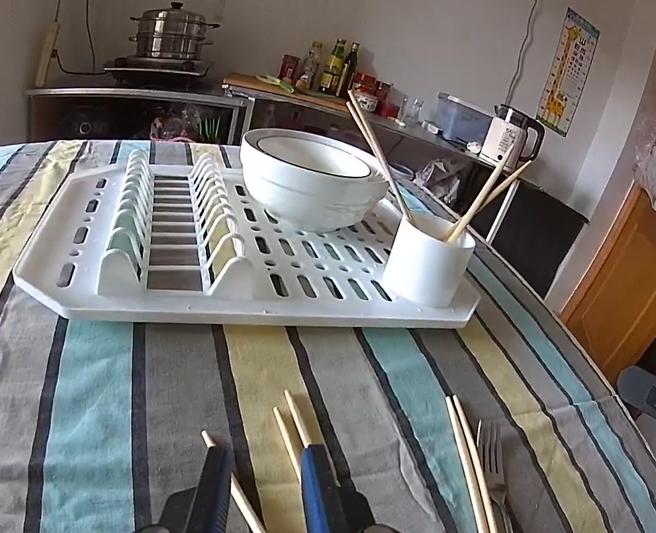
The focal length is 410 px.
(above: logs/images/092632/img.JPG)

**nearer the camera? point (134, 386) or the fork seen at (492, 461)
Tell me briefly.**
Should be point (134, 386).

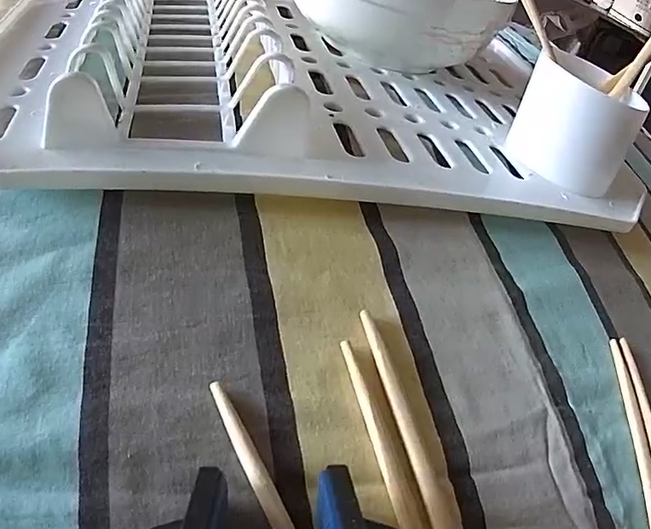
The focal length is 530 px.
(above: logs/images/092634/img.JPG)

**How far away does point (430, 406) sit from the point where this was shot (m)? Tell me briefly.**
I'd estimate 0.155 metres.

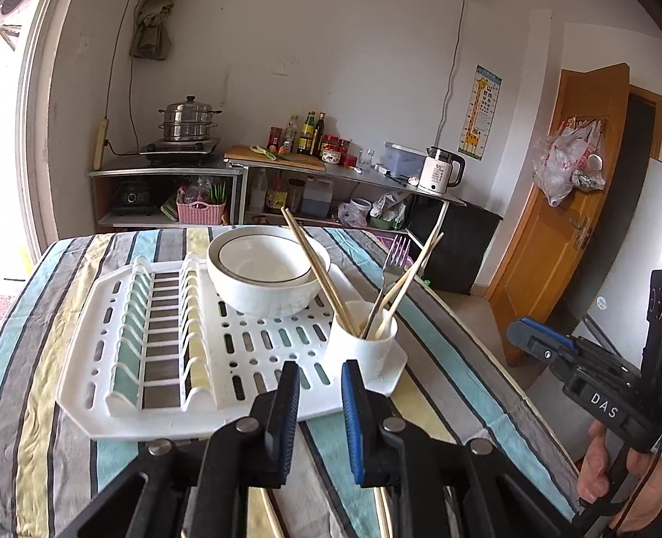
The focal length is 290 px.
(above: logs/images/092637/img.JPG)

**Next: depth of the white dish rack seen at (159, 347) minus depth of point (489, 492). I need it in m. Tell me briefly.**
0.224 metres.

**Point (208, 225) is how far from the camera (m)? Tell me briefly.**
It's 1.191 metres away.

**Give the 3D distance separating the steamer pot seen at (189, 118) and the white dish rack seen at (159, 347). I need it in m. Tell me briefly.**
roughly 1.180 metres

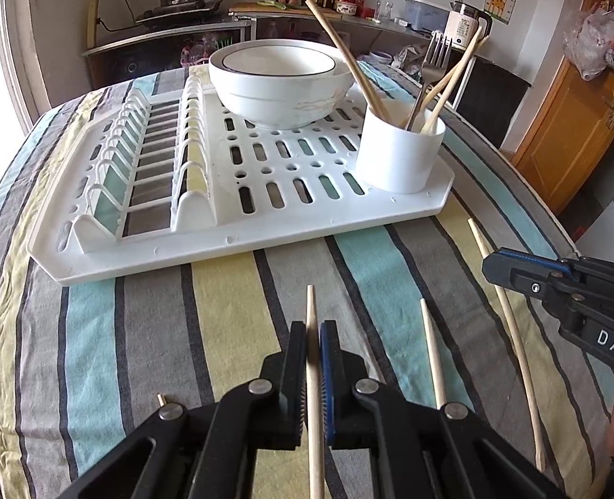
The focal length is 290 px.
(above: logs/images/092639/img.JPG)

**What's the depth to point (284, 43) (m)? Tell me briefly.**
About 0.287 metres from the camera.

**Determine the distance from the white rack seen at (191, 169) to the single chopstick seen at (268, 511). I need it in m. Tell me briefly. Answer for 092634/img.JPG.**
roughly 0.126 metres

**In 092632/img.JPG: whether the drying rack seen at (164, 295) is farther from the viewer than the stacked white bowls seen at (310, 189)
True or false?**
False.

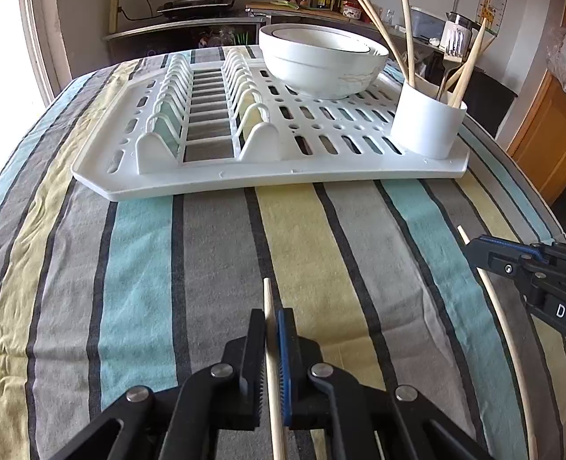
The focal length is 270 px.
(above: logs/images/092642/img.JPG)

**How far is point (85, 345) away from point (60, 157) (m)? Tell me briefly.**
Around 0.213 metres.

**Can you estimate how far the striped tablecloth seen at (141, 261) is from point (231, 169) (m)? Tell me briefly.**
Somewhere around 0.088 metres.

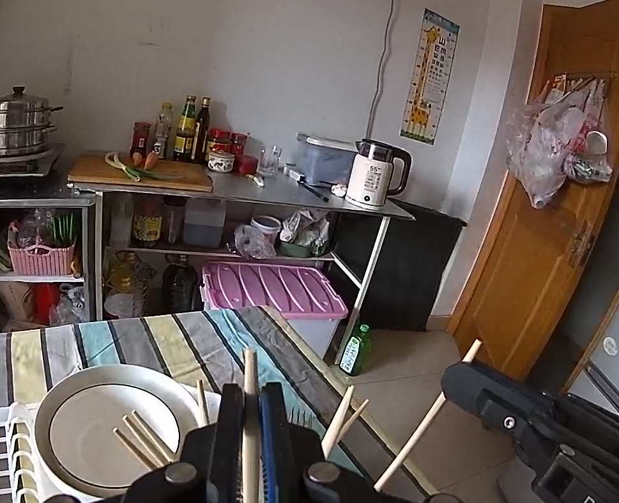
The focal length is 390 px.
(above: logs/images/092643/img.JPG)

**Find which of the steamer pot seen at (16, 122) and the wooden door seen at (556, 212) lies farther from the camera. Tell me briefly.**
The wooden door lies farther out.

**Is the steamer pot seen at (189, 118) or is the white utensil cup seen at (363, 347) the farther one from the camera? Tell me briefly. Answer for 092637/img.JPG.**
The more distant is the steamer pot.

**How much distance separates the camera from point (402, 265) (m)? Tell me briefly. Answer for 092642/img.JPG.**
0.164 metres, roughly.

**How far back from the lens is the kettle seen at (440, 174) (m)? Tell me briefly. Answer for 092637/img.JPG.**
1.294 metres.

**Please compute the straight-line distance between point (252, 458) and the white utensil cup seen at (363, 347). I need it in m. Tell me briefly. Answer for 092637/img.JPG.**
roughly 0.210 metres

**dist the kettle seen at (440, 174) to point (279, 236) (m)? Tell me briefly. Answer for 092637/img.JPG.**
About 1.163 metres apart.

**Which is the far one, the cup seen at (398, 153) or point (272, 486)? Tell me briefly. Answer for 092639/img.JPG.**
That's the cup seen at (398, 153).

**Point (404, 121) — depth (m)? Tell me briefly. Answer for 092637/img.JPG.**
That's 1.546 metres.

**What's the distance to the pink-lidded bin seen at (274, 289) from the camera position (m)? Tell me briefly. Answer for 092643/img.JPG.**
It's about 1.512 metres away.

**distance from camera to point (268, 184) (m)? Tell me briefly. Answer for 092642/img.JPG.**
Estimated at 0.185 metres.

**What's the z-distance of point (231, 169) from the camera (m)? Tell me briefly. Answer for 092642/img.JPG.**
Estimated at 0.189 metres.

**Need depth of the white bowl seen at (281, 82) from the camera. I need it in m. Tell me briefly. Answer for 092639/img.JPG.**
It's 0.211 metres away.

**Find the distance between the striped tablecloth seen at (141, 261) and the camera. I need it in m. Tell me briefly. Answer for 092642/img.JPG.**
0.147 metres.

